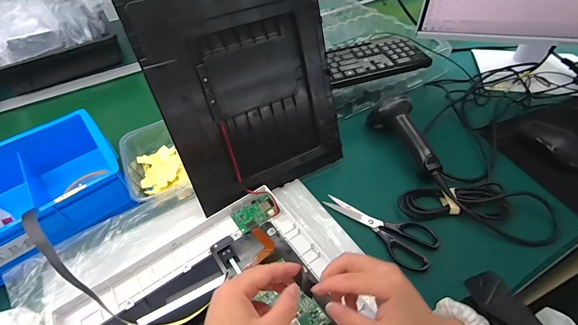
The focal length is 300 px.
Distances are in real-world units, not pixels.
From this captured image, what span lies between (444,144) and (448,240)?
0.190m

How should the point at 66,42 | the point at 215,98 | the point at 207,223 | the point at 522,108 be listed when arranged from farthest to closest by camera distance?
the point at 66,42
the point at 522,108
the point at 207,223
the point at 215,98

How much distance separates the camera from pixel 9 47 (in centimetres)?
71.5

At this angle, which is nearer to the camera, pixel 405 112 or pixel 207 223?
pixel 207 223

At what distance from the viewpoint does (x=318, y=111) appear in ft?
1.520

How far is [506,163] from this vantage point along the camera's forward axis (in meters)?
0.495

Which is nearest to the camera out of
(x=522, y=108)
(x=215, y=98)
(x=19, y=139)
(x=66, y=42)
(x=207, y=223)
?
(x=215, y=98)

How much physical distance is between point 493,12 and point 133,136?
0.693 metres

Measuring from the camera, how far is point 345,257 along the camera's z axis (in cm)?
27.1

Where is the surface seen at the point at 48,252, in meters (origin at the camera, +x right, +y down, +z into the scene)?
(-0.274, 0.103, 0.343)

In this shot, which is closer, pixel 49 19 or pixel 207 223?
pixel 207 223

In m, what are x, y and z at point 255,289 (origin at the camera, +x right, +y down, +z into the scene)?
(-0.027, 0.102, 0.241)

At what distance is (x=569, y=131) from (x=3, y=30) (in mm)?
1215

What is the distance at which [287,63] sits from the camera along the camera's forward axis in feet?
1.370

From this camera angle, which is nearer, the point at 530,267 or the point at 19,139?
the point at 530,267

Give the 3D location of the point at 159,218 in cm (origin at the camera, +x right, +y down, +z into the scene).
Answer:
(-19.7, 8.5, 45.6)

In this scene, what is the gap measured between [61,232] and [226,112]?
277 millimetres

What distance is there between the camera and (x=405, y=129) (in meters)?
0.504

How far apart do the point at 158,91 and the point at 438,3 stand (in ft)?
1.694

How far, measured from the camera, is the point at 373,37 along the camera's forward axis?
0.654 meters

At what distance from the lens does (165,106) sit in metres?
0.363

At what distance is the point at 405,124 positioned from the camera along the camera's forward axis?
50.5cm

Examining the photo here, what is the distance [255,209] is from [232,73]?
19.6 cm
